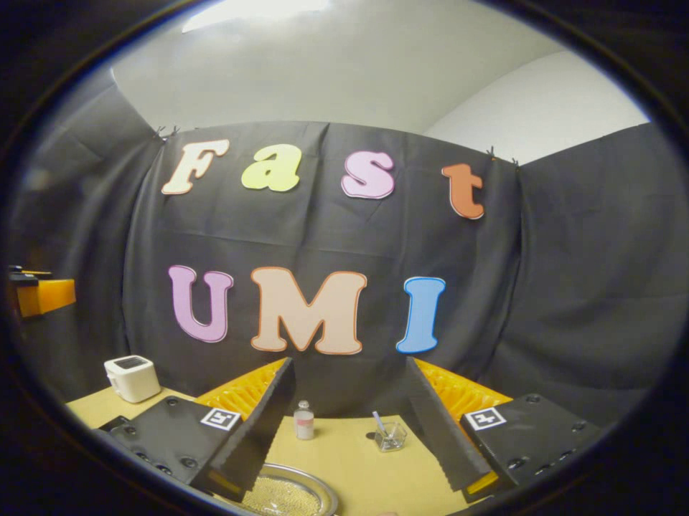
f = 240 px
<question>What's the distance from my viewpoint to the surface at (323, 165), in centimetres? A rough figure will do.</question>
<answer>86 cm</answer>
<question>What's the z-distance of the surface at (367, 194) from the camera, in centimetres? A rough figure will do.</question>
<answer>88 cm</answer>
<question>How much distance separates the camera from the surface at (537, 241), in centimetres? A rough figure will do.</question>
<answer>87 cm</answer>
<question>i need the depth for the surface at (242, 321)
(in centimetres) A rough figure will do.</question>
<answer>75 cm</answer>
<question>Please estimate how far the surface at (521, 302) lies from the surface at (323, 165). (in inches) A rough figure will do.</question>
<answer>47 in</answer>
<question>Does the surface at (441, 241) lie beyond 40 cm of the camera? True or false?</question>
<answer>true</answer>
